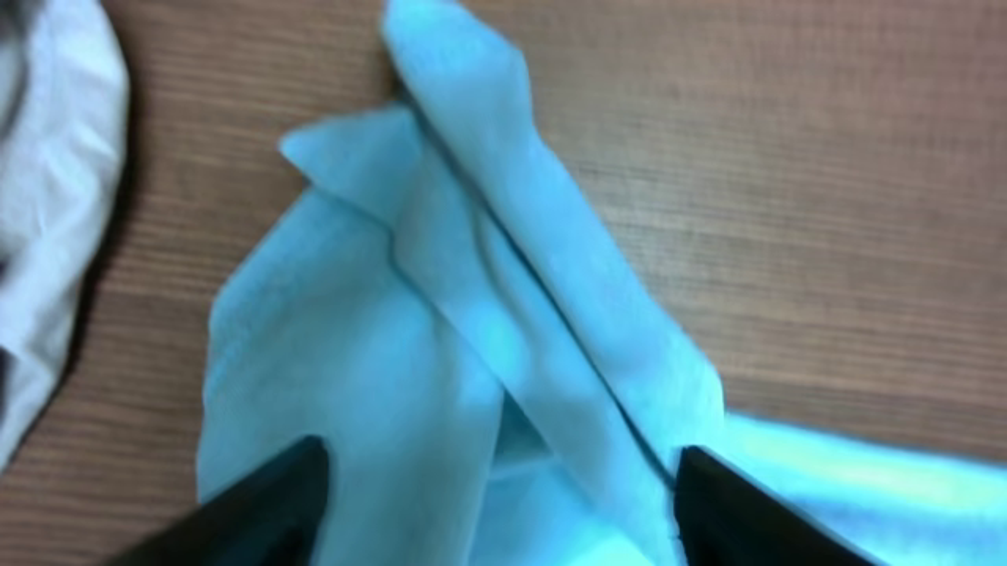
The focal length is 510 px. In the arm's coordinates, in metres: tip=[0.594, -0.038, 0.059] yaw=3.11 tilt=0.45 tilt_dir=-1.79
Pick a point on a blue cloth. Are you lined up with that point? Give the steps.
Blue cloth: at (442, 330)
Going straight down, the gripper lands at: (487, 405)
Offset right in the picture ≈ -0.013 m
Offset up in the picture ≈ 0.020 m
Picture right, in the arm's axes = (cos(yaw), sin(yaw)) = (cos(3.11), sin(3.11)) = (-1.000, 0.032)
Picture up, in the arm's axes = (-sin(yaw), cos(yaw)) = (-0.032, -1.000)
Move = offset right × picture right + offset up × picture up = -0.013 × (-1.000, 0.032) + 0.020 × (-0.032, -1.000) = (0.012, -0.020) m
New position = tip + move = (0.594, -0.038) + (0.012, -0.020) = (0.606, -0.058) m
Length of the move = √(0.012² + (-0.020)²) = 0.023 m
Lined up (within 0.02 m)? 0.023 ≥ 0.02, so no
